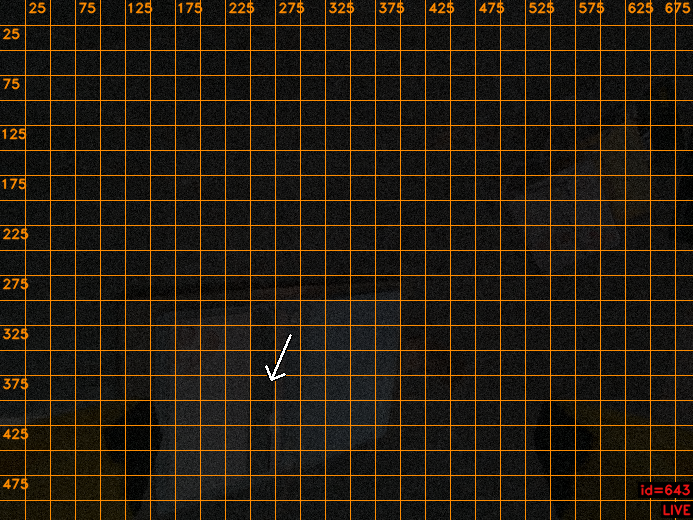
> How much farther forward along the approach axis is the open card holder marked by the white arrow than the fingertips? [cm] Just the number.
9.2
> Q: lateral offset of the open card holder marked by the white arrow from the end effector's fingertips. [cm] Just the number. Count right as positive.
-3.7
